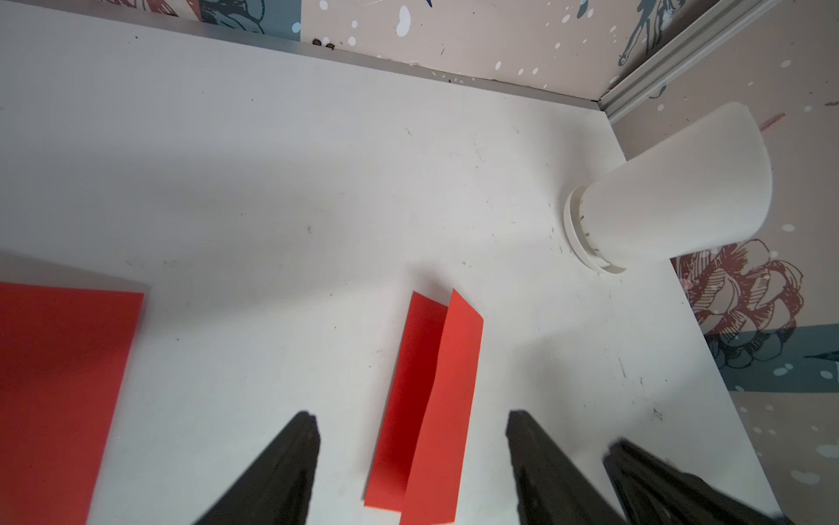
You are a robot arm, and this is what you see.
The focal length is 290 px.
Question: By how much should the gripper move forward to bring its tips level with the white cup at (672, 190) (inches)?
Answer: 8.2

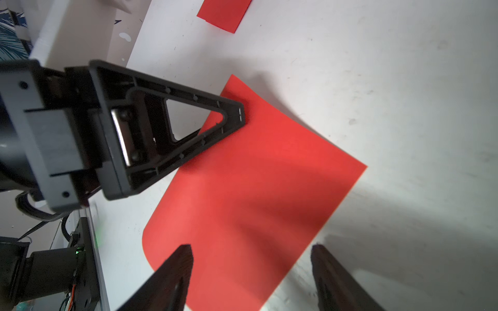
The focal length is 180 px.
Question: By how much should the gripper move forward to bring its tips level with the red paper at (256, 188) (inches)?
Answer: 1.6

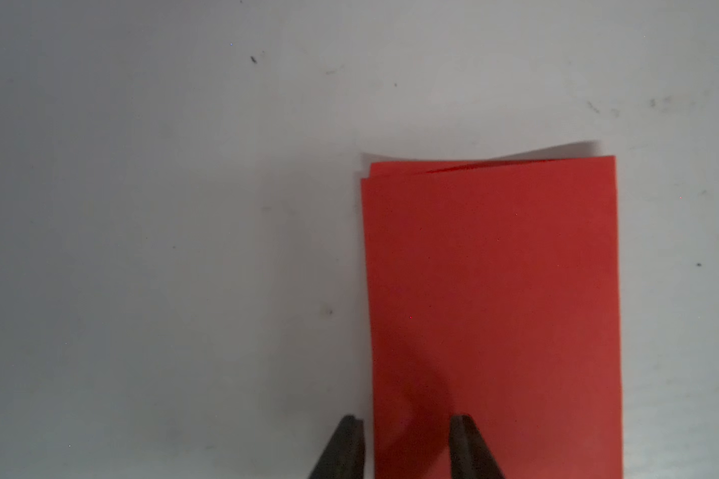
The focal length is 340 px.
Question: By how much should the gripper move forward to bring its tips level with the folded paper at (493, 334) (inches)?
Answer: 0.5

